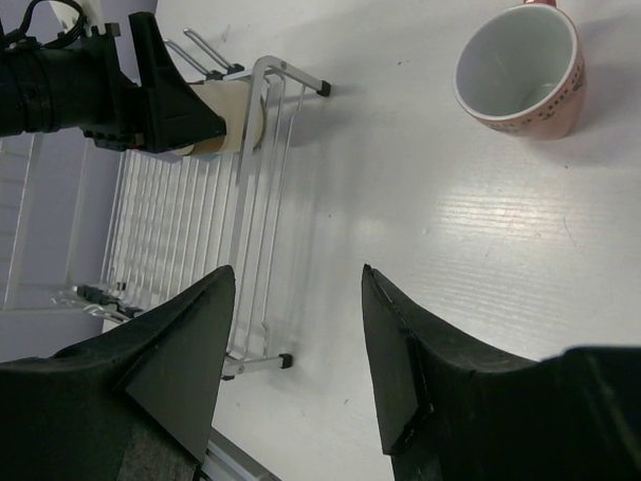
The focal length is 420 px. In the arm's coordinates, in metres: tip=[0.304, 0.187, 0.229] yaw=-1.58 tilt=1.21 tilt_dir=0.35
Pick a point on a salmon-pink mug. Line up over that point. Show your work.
Salmon-pink mug: at (519, 69)
Where the gripper would land: (507, 291)
Gap right in the picture ~ 0.035 m
Gap up in the picture ~ 0.147 m
Picture right, in the arm's axes = (cos(yaw), sin(yaw)) = (cos(-1.58), sin(-1.58)) = (-0.009, -1.000)
Picture up, in the arm's axes = (-sin(yaw), cos(yaw)) = (1.000, -0.009)
Move = gap right * picture right + gap up * picture up = 0.035 * (-0.009, -1.000) + 0.147 * (1.000, -0.009) = (0.147, -0.036) m
Goal = tip + move = (0.304, 0.187) + (0.147, -0.036) = (0.451, 0.151) m
Length of the move = sqrt(0.147**2 + (-0.036)**2) = 0.151 m
Lined up to begin with (within 0.02 m)? 0.151 >= 0.02, so no
